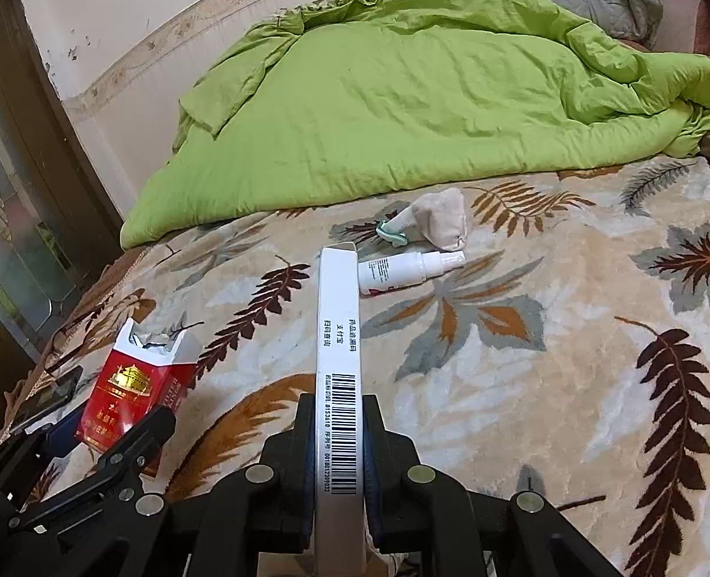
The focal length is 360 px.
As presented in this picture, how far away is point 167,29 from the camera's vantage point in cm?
73.8

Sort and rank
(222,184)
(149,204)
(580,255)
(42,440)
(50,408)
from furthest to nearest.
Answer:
(149,204), (222,184), (50,408), (580,255), (42,440)

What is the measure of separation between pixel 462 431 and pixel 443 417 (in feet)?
0.05

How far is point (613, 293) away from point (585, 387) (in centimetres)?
10.0

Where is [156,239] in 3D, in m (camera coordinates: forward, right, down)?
(0.668, -0.416, -0.111)

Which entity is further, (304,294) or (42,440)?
(304,294)

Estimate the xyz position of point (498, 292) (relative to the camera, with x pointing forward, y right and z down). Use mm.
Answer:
(281, 120, 2)

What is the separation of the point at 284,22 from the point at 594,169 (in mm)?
636

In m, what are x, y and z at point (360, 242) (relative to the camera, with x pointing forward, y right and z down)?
(0.425, 0.007, -0.055)

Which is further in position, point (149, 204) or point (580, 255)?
point (149, 204)

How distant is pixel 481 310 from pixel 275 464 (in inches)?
8.99

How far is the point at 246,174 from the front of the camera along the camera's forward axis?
0.58 metres

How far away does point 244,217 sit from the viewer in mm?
584

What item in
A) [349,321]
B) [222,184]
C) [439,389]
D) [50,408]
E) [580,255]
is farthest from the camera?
[222,184]

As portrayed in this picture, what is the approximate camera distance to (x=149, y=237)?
2.171 feet

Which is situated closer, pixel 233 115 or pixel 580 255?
pixel 580 255

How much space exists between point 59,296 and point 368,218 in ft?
3.13

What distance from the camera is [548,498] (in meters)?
0.14

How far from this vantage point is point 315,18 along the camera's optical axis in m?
0.61

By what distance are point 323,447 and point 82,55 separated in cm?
142.9

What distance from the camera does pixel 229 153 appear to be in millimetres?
590

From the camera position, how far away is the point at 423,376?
0.772 ft

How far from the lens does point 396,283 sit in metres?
0.32
